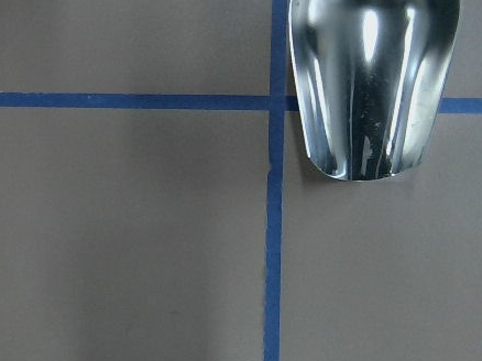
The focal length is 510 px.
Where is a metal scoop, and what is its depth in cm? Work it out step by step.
Location: (376, 47)
Edge pixels: (288, 39), (455, 39)
Size in pixels = 455 − 288 = 167 px
True size ≈ 9.7 cm
Depth = focal length × true size / size in pixels = 510 × 9.7 / 167 = 29.6 cm
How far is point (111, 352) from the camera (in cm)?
33.2
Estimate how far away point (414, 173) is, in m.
0.324
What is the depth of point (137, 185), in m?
0.338
